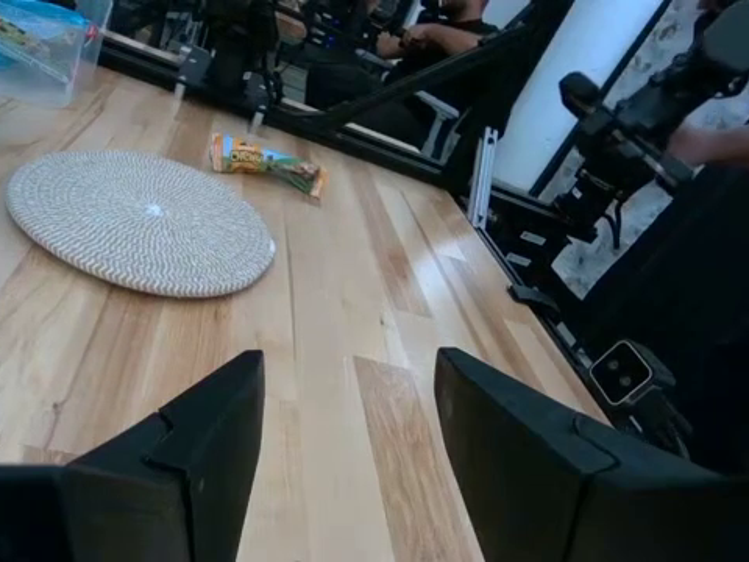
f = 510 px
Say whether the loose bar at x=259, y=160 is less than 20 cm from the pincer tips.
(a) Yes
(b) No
b
